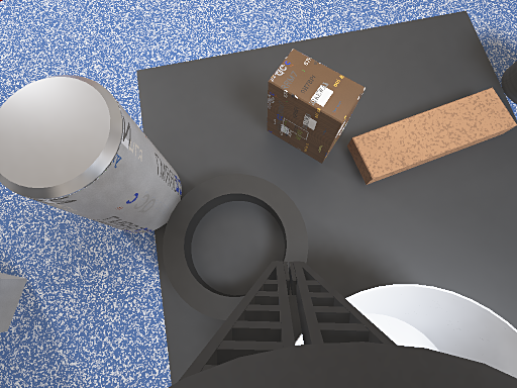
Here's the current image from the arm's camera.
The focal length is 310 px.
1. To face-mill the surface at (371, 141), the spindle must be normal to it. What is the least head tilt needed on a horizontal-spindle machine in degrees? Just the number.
90
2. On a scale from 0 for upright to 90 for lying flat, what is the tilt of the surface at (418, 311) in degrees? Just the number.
21
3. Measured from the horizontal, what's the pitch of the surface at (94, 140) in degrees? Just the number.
0
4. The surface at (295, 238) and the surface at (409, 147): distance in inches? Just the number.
4.8
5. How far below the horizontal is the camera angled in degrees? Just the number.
75
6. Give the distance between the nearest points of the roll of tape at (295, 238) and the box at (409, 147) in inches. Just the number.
2.6
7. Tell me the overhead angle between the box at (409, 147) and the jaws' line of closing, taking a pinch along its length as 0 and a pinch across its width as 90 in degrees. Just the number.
22
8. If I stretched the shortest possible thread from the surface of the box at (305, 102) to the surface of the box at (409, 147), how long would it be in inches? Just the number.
0.4
